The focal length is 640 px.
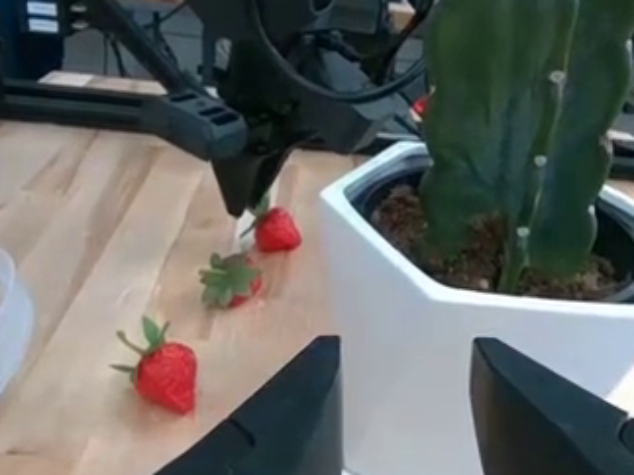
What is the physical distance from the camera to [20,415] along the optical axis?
12.52 inches

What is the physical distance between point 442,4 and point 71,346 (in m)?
0.27

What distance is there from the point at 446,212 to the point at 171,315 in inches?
8.62

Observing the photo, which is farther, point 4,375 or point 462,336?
point 4,375

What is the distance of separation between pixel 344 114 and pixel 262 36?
0.196 feet

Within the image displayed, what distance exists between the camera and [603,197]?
0.868 ft

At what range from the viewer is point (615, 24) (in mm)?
192

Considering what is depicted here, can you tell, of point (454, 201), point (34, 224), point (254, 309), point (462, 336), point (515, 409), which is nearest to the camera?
point (515, 409)

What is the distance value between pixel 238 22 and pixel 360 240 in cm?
16.0

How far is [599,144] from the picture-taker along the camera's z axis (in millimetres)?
211

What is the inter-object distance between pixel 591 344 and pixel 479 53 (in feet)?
0.33

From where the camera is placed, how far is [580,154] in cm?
21.1

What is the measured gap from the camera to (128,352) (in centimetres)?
36.5

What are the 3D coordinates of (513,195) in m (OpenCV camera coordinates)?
(0.069, -0.015, 0.221)

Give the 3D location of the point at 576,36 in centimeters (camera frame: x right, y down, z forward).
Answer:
(8.0, -6.2, 19.3)

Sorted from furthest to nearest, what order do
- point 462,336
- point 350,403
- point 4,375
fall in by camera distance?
point 4,375 → point 350,403 → point 462,336

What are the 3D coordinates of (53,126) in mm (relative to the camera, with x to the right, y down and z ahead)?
(-256, -108, 652)

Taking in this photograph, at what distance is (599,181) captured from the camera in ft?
0.71

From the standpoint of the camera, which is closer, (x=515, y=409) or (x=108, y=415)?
(x=515, y=409)

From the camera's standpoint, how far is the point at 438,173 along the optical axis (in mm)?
234

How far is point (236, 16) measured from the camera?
0.33m

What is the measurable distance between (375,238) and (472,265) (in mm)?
44
